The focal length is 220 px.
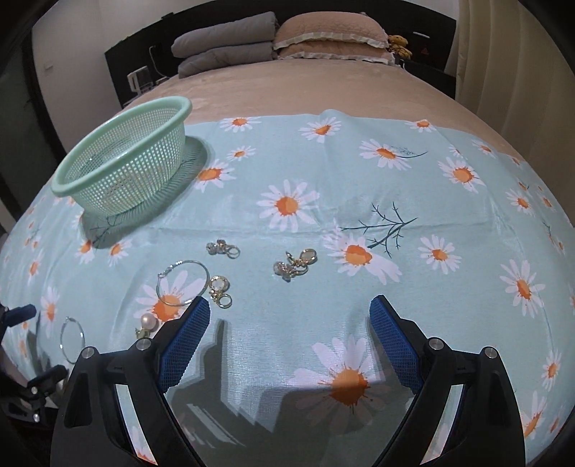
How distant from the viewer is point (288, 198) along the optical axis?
0.656ft

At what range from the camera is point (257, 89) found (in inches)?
17.51

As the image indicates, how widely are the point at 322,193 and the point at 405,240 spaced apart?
0.283ft

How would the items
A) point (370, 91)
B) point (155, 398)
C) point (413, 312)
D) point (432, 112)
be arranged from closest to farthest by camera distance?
1. point (155, 398)
2. point (413, 312)
3. point (432, 112)
4. point (370, 91)

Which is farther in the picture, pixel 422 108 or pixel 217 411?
pixel 422 108

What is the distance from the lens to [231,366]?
0.372 ft

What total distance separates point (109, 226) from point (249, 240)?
182mm

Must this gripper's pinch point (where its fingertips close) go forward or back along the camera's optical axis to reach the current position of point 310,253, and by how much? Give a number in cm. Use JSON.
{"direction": "forward", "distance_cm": 3.8}

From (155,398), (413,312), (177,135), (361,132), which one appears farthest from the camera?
(361,132)

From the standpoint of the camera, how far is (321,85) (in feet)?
1.44

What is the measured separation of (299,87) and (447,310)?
528 mm

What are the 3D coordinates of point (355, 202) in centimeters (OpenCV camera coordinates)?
(6.2, -3.3, 18.9)

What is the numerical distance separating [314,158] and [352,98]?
261 millimetres

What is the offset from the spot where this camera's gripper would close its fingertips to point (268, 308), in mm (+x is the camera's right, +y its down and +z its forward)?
(-13, 9, 10)

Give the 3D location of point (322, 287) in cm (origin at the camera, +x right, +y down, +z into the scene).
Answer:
(2.4, 3.3, 14.7)

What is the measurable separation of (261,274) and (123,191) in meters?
0.17

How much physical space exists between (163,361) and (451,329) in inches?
6.57

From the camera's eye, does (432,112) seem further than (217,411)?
Yes

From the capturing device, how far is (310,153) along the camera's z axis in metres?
0.24

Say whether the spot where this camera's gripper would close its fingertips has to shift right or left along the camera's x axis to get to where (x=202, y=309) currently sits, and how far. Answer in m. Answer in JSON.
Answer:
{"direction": "left", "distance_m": 0.045}

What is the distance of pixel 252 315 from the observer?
0.14 meters

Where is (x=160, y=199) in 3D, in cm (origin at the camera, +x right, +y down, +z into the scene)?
(-13.9, -4.4, 21.3)

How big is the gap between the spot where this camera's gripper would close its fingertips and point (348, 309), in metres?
0.04

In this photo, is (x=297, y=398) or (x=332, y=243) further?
(x=332, y=243)

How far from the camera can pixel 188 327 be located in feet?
0.28

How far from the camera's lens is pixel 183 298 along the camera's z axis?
5.71 inches

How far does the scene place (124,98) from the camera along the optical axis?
1.39 metres
